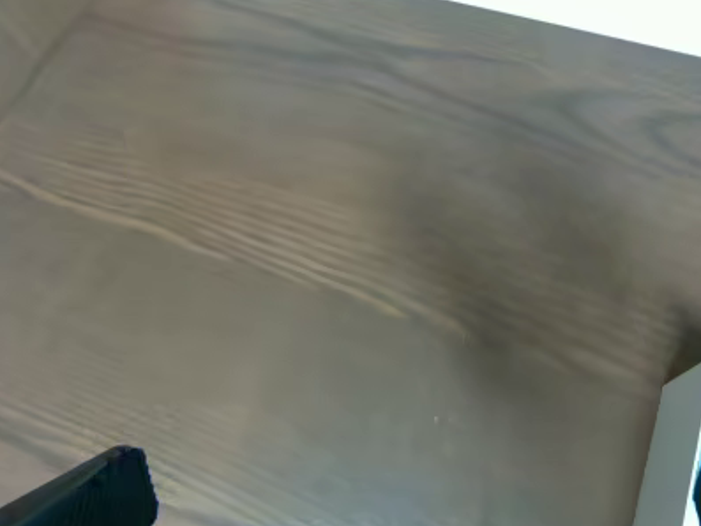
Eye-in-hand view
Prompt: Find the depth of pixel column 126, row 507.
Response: about 9.1 cm

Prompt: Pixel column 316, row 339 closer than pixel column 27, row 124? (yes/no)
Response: yes

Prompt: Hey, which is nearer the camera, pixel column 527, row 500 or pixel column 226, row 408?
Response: pixel column 527, row 500

